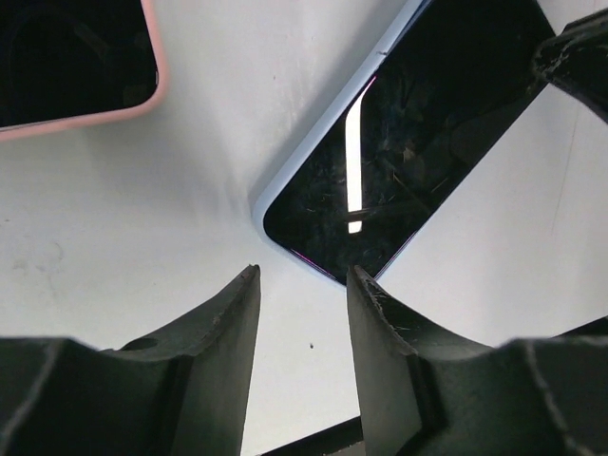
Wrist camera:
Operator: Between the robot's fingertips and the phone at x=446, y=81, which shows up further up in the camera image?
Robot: the phone at x=446, y=81
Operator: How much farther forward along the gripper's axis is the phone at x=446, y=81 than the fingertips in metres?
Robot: 0.069 m
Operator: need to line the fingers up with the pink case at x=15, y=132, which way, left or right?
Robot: left
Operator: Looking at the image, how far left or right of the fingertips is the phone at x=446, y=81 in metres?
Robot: right by 0.062 m
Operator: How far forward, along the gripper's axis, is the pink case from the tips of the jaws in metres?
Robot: 0.017 m
